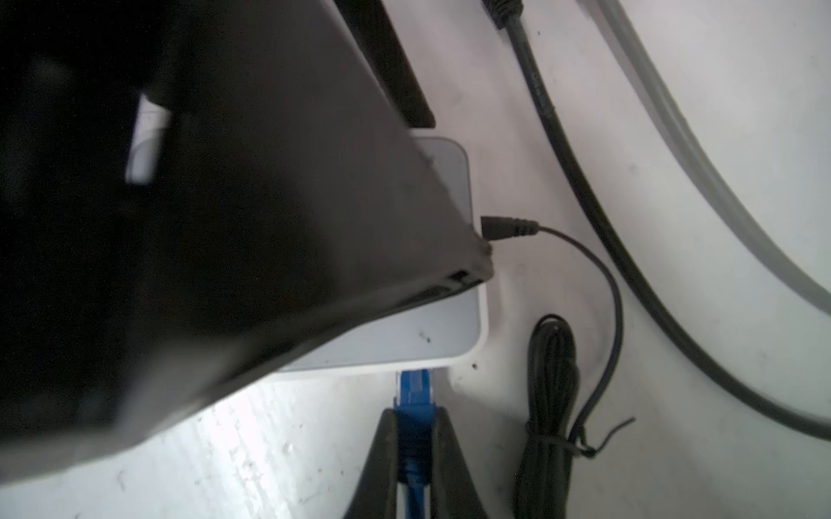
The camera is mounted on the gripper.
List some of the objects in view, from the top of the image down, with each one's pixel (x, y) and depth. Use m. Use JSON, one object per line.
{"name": "gray cable", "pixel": [665, 113], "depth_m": 0.137}
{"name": "black bundled cable", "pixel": [542, 481], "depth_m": 0.093}

